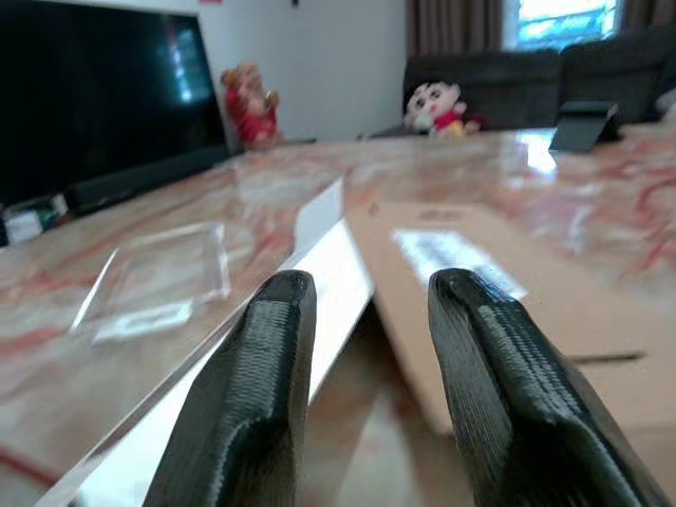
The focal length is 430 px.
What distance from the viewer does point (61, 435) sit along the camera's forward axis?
8.69 inches

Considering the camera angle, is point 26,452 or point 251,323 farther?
point 26,452

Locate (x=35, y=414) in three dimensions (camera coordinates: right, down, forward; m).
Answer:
(-0.170, 0.091, 0.240)

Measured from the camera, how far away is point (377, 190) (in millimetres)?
575

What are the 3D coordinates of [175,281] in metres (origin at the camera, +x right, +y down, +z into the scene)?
(-0.146, 0.027, 0.379)

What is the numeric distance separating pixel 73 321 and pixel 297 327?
0.339 metres

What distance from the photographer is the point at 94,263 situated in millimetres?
454

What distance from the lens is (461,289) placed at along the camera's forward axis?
0.270 ft

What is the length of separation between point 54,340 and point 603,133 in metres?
0.738

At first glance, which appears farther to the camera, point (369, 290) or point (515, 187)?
point (515, 187)

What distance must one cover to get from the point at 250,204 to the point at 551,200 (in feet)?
1.229

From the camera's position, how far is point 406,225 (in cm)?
33.4

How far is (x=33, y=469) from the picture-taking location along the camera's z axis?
0.204 m

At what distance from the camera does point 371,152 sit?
2.740ft

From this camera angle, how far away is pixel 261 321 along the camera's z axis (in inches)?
2.72

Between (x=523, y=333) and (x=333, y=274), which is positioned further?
(x=333, y=274)

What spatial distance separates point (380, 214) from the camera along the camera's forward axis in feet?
1.177

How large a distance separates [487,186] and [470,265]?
29.7cm

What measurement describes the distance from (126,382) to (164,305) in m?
0.093

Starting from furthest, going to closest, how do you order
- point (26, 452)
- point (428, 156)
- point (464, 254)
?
point (428, 156)
point (464, 254)
point (26, 452)

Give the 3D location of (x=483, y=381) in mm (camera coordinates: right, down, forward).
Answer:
(22, 20, 66)

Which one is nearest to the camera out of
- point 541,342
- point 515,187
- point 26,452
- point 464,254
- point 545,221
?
point 541,342

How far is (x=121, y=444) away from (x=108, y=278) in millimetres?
295
